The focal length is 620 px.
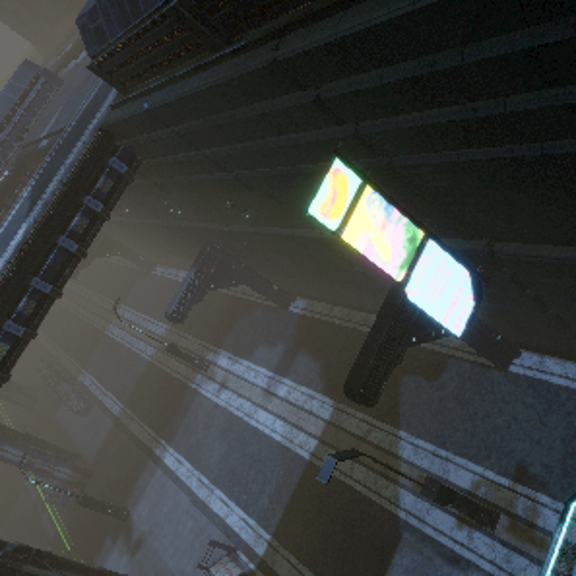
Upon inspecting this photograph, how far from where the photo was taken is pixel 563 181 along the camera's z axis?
8.63 m

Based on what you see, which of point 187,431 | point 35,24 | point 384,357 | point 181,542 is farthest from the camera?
point 35,24

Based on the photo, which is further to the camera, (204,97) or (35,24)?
(35,24)

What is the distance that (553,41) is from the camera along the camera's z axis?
20.5 feet

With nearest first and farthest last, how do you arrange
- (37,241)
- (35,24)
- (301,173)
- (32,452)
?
(301,173) → (37,241) → (32,452) → (35,24)

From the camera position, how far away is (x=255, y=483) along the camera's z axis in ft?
78.6

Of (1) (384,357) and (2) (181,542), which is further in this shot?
(2) (181,542)

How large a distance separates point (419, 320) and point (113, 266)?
128 feet

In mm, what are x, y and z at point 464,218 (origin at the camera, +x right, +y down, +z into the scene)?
(3442, -1391, 11939)

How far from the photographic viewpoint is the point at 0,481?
156ft

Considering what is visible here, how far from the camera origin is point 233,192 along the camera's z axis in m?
18.2

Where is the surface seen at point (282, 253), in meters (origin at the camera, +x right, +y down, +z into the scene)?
(-0.18, -1.27, 21.32)

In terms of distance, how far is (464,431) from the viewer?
18119 millimetres

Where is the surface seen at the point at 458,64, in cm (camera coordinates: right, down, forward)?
(209, -274, 736)

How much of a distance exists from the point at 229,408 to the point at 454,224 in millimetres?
17650

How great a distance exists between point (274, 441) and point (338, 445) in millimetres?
3558

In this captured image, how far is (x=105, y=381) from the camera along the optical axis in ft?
130

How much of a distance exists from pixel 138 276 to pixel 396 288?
3219 centimetres

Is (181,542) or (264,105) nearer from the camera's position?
(264,105)

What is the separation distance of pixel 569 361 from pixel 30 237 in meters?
14.9

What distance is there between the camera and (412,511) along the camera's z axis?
59.6 ft

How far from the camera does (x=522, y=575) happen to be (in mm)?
15044

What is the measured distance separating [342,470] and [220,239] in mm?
9720
